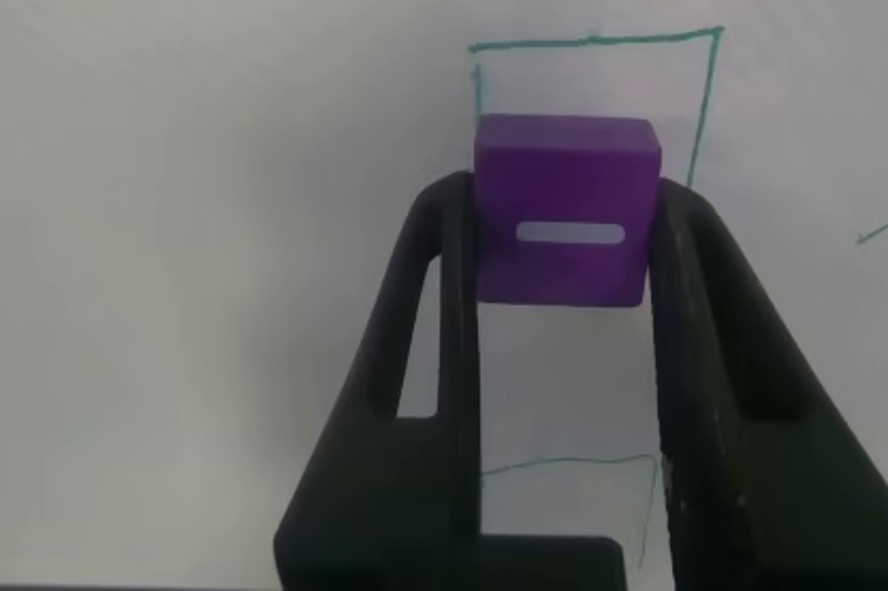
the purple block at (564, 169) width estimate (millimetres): 28
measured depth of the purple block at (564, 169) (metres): 0.108
